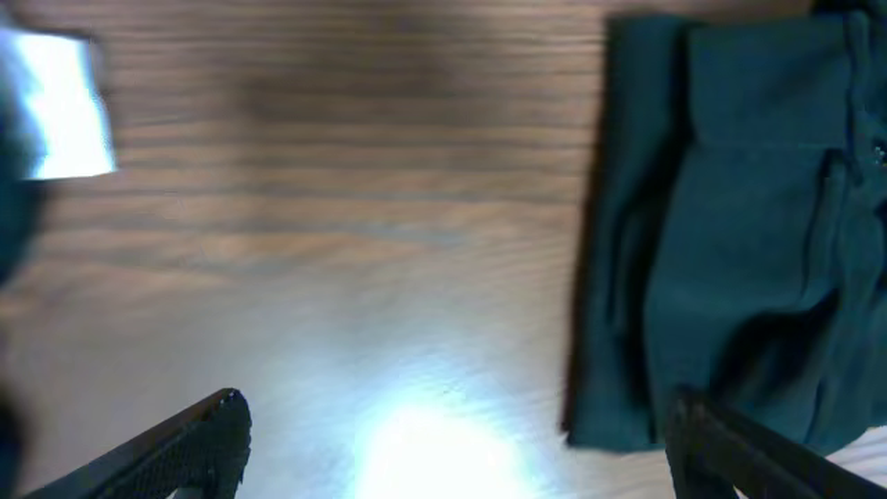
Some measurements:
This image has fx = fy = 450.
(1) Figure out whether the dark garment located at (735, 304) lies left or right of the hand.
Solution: right
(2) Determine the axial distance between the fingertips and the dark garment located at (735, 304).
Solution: 9.1 centimetres
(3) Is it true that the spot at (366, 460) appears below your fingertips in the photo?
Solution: yes
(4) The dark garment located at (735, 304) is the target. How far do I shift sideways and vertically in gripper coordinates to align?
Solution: right 12.4 centimetres and down 3.3 centimetres
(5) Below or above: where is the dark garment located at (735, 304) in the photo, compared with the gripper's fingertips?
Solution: above
